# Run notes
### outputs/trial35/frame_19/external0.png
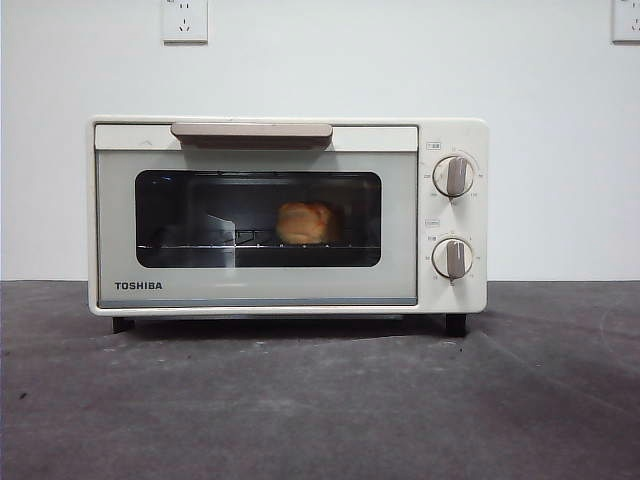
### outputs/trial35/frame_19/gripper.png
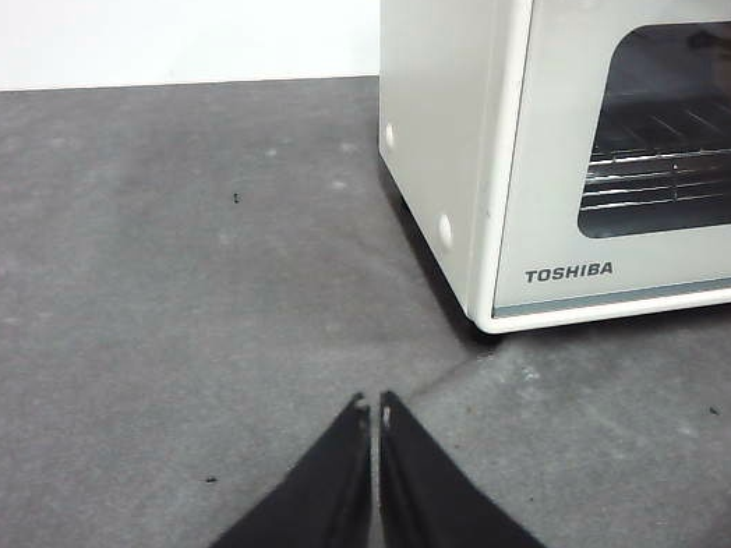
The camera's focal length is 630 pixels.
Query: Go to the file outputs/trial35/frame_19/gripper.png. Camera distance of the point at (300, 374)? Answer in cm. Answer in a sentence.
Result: The point at (300, 374) sits about 30.1cm away.
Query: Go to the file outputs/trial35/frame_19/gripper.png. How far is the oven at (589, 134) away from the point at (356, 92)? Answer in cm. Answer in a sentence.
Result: It's about 43.0cm.
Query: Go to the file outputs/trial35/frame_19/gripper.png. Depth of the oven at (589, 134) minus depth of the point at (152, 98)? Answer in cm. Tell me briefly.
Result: Estimated -38.3cm.
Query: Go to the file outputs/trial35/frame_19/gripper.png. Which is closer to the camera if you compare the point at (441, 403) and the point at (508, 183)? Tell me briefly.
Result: The point at (508, 183).
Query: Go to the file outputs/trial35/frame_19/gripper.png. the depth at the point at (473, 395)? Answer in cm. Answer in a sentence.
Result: I'd say 28.9cm.
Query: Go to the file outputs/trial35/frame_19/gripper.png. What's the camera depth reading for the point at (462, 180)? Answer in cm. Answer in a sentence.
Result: That's 27.2cm.
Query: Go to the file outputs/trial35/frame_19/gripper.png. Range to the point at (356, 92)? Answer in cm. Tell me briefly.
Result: About 63.9cm.
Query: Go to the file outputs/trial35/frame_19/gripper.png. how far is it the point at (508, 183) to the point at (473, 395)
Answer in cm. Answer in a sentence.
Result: It's about 10.1cm.
